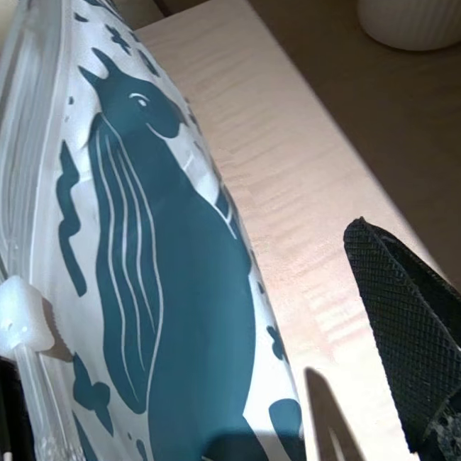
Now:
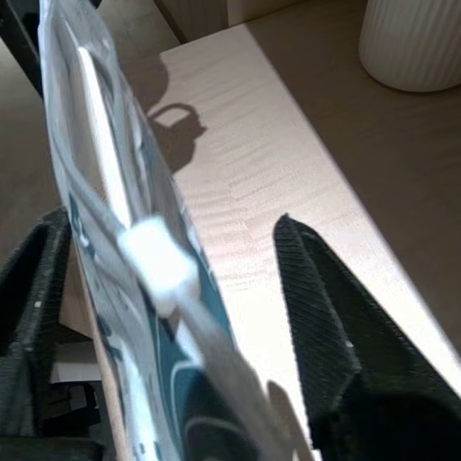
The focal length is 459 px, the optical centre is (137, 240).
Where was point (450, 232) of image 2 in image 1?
[455, 188]
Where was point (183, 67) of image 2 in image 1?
[177, 36]
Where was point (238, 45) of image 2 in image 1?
[234, 11]
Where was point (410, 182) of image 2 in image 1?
[413, 141]
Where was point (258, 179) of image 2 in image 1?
[259, 144]
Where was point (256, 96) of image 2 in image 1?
[254, 62]
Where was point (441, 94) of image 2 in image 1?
[442, 52]
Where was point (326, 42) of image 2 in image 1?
[323, 5]
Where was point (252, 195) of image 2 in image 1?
[253, 160]
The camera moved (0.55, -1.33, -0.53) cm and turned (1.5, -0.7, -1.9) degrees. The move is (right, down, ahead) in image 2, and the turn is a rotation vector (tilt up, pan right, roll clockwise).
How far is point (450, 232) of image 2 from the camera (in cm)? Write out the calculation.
Same point in image 1: (455, 188)
Lens distortion: small
Without the rotation = (455, 188) rotated by (-1.5, 0.7, 1.9) degrees = (464, 210)
Shift in y = 210 - 232 = -22 px
Pixels from centre = 210 - 240 = -30 px
Depth = (focal length * move down - pixels from centre * move ahead) / shift = (459 * (-1.33) - (-30) * (-0.53)) / (-22) = (-610.47 - 15.9) / (-22) = -626.37 / (-22) = 28.5 cm
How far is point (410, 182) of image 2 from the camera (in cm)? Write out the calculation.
Same point in image 1: (413, 141)
Lens distortion: small
Without the rotation = (413, 141) rotated by (-1.5, 0.7, 1.9) degrees = (422, 162)
Shift in y = 162 - 182 = -20 px
Pixels from centre = 162 - 240 = -78 px
Depth = (focal length * move down - pixels from centre * move ahead) / shift = (459 * (-1.33) - (-78) * (-0.53)) / (-20) = (-610.47 - 41.34) / (-20) = -651.81 / (-20) = 32.6 cm
